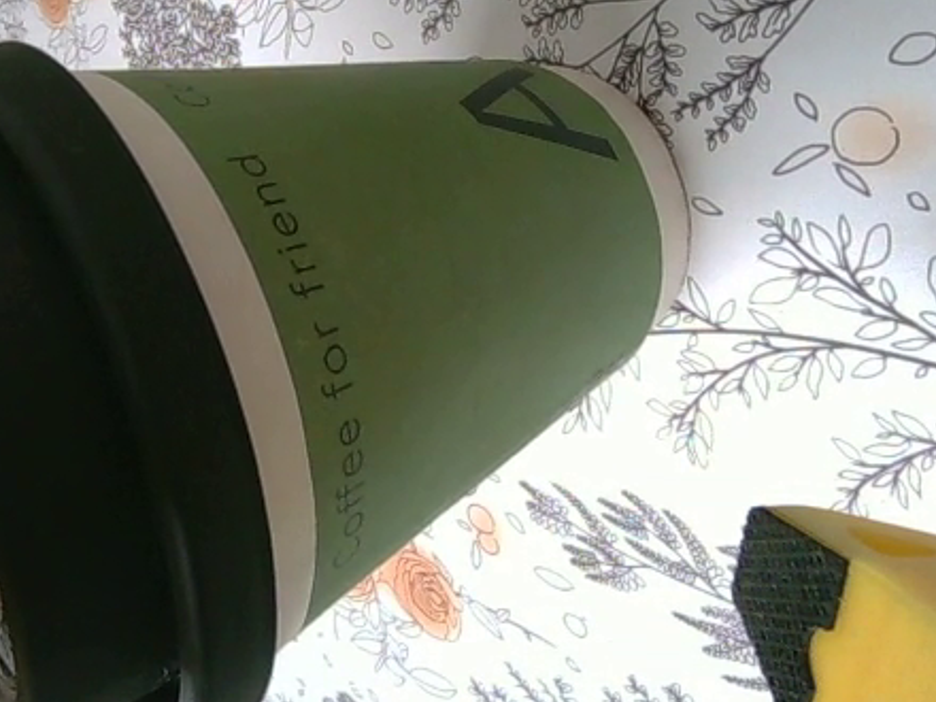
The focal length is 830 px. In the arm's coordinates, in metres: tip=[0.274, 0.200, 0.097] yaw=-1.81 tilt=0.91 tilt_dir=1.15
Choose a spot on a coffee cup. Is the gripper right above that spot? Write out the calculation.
Coffee cup: at (383, 298)
Where the gripper would land: (357, 549)
Error right in the picture ≈ -0.003 m
Error up in the picture ≈ 0.027 m
Picture right, in the arm's axes = (cos(yaw), sin(yaw)) = (cos(-1.81), sin(-1.81)) = (-0.237, -0.972)
Picture up, in the arm's axes = (-sin(yaw), cos(yaw)) = (0.972, -0.237)
Move = error right × picture right + error up × picture up = -0.003 × (-0.237, -0.972) + 0.027 × (0.972, -0.237) = (0.027, -0.003) m
Goal = tip + move = (0.274, 0.200) + (0.027, -0.003) = (0.301, 0.197) m
Length of the move = √(0.027² + (-0.003)²) = 0.027 m
Lined up (within 0.02 m)? 0.027 ≥ 0.02, so no
